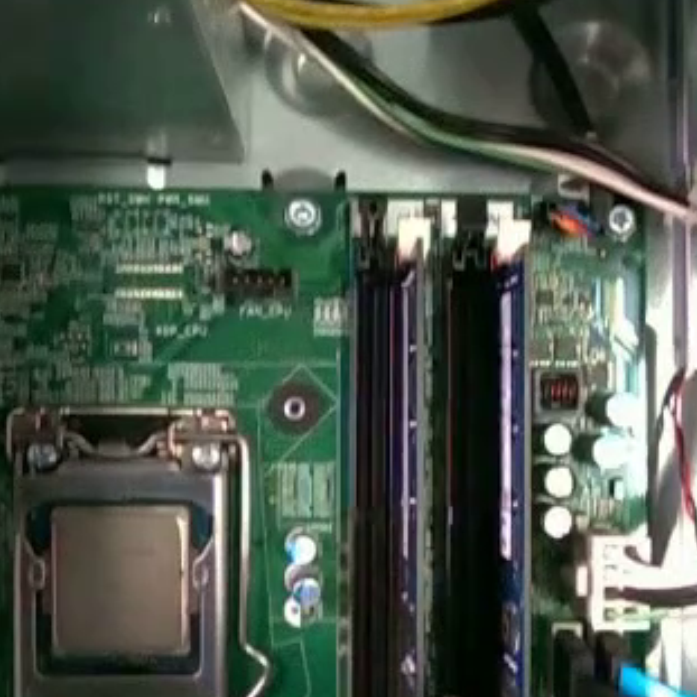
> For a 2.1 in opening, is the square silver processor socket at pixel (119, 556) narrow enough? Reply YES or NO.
YES
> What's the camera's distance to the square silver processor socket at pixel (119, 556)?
7.6 in
